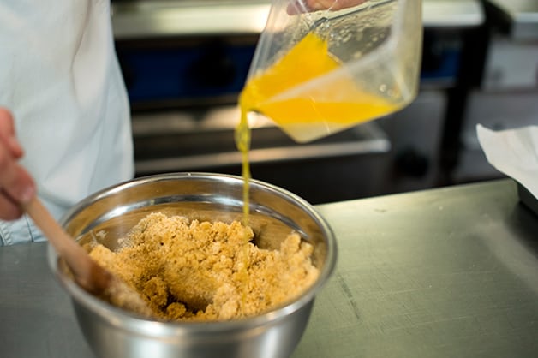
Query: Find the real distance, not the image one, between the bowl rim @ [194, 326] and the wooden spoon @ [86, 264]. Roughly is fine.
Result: 12 cm
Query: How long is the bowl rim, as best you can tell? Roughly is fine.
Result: 22 cm
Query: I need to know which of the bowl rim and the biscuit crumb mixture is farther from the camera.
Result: the biscuit crumb mixture
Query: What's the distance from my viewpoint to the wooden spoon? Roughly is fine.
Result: 81 cm
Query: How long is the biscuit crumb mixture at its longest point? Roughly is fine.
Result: 22 cm
